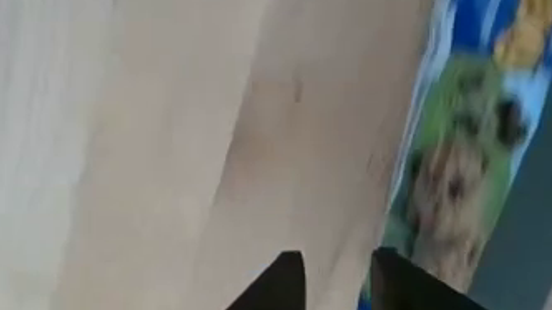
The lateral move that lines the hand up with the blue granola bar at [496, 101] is 4.3 cm right.
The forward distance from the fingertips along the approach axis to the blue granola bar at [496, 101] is 3.6 cm.
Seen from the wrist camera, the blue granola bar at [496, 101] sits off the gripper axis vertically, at 2.6 cm up.
